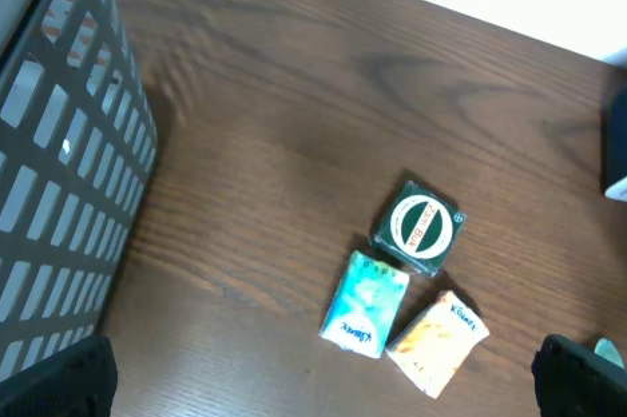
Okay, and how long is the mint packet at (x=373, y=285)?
3.0 inches.
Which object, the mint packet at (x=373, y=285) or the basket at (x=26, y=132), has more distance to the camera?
The mint packet.
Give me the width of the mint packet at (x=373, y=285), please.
2.0 inches.
